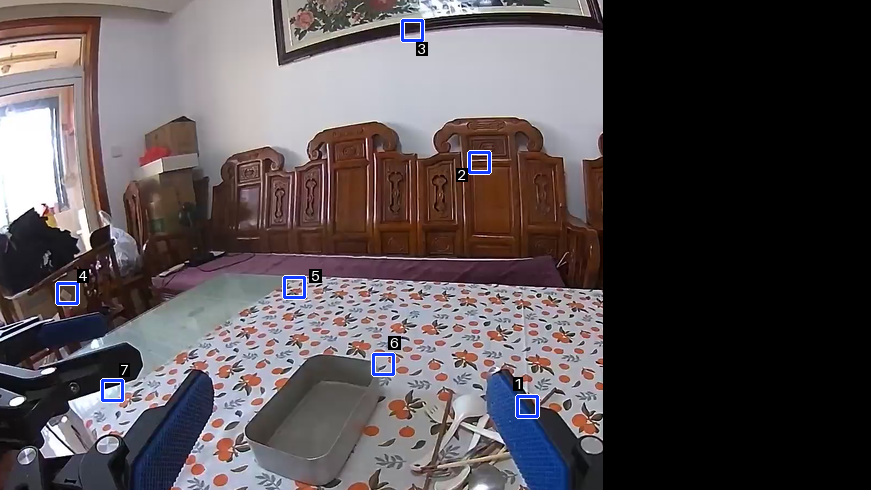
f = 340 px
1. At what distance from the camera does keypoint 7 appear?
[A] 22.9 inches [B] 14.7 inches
[A]
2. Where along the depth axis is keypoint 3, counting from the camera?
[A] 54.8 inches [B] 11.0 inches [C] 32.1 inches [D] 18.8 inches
[A]
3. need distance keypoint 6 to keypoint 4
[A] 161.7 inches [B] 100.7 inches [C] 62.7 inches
[C]
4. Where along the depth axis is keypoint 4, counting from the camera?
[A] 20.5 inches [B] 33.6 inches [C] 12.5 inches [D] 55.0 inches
[D]
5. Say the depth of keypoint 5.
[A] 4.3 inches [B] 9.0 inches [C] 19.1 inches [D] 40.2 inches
[D]
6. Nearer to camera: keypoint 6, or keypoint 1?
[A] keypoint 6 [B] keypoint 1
[B]
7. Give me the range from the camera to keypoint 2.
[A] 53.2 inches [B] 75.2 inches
[A]
